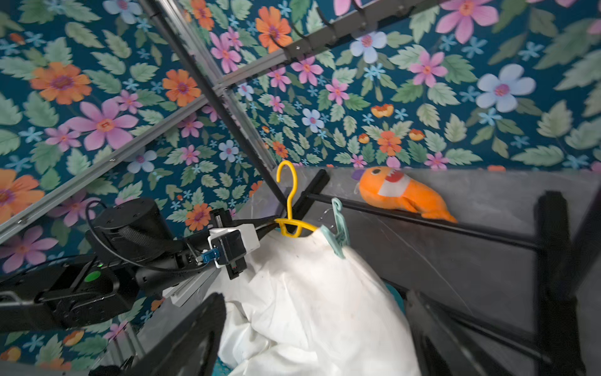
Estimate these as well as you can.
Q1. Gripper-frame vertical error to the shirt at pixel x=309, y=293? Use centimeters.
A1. 14 centimeters down

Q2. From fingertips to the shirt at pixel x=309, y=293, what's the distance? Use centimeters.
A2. roughly 18 centimeters

